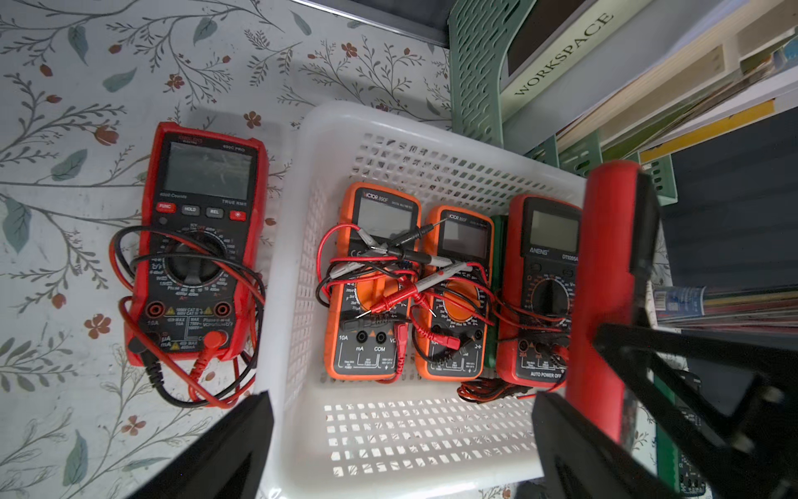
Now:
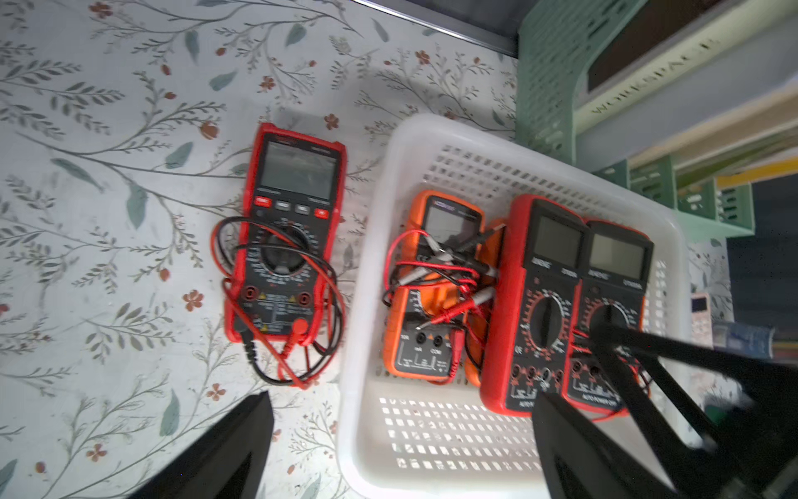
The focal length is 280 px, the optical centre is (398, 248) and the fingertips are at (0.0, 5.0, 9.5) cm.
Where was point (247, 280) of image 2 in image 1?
[150, 295]
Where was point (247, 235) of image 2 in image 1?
[149, 245]
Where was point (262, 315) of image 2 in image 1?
[171, 332]
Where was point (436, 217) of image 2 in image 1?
[368, 210]
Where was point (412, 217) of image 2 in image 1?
[343, 212]
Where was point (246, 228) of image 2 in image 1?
[147, 237]
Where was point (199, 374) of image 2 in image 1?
[110, 408]
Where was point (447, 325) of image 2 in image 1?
[389, 319]
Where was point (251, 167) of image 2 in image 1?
[151, 171]
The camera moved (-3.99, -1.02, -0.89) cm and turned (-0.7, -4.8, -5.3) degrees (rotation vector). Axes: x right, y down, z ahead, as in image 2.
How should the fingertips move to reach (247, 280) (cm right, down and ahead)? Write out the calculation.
In image 1: (150, 295)
Lens distortion: small
Without the rotation = (150, 295) rotated by (0.7, 4.8, 5.3) degrees = (187, 268)
Parallax in x = 187 - 247 = -60 px
Pixels from centre = 187 - 398 = -211 px
Depth = (focal length × move right - pixels from centre × move ahead) / parallax = (280 × (-3.99) - (-211) × (-0.89)) / (-60) = (-1117.2 - 187.79) / (-60) = -1304.99 / (-60) = 21.7 cm
Right of the camera ≈ -11.7 cm
Down from the camera ≈ 2.3 cm
From the fingertips = (right, down, depth) - fingertips = (-11.7, 2.3, 21.7) - (0.0, 5.0, 9.5) = (-11.7, -2.7, 12.2) cm
Between the fingers? no
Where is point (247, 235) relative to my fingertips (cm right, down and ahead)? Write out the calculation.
In image 1: (149, 245)
Lens distortion: small
Without the rotation = (149, 245) rotated by (0.7, 4.8, 5.3) degrees = (189, 221)
Parallax in x = 189 - 247 = -58 px
Pixels from centre = 189 - 398 = -209 px
Depth = (focal length × move right - pixels from centre × move ahead) / parallax = (280 × (-3.99) - (-209) × (-0.89)) / (-58) = (-1117.2 - 186.01) / (-58) = -1303.21 / (-58) = 22.5 cm
Right of the camera = (x - centre x) × depth / focal length = (247 - 398) × 22.5 / 280 = -12.1 cm
Down from the camera = (y - centre y) × depth / focal length = (235 - 248) × 22.5 / 280 = -1.0 cm
From the fingertips = (right, down, depth) - fingertips = (-12.1, -1.0, 22.5) - (0.0, 5.0, 9.5) = (-12.1, -6.0, 13.0) cm
Between the fingers? no
